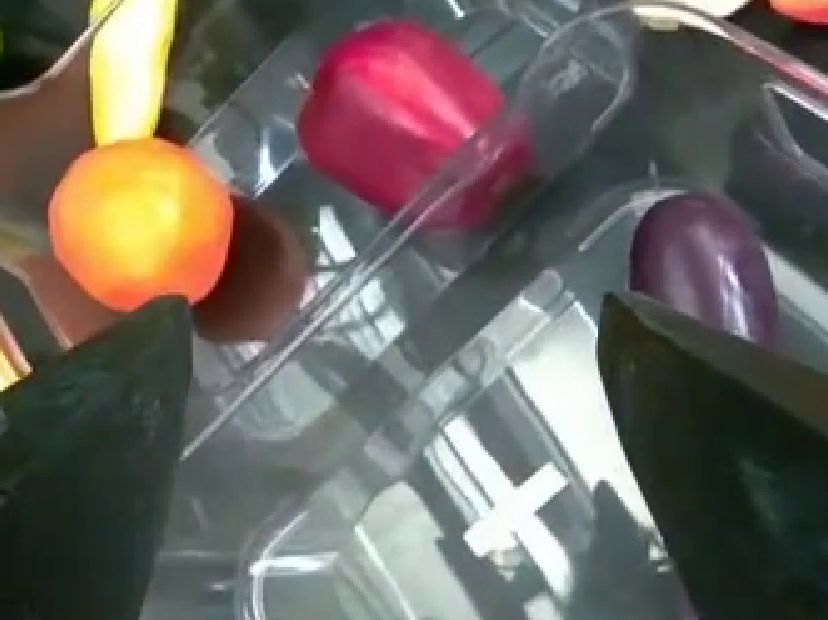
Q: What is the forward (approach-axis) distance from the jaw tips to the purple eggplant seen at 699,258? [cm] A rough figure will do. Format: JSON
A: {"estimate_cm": 13}
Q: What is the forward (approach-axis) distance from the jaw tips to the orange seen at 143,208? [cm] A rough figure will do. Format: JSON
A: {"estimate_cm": 20}
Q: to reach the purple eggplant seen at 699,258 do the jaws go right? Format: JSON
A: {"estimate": true}
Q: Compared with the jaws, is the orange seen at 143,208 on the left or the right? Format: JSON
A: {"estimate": "left"}
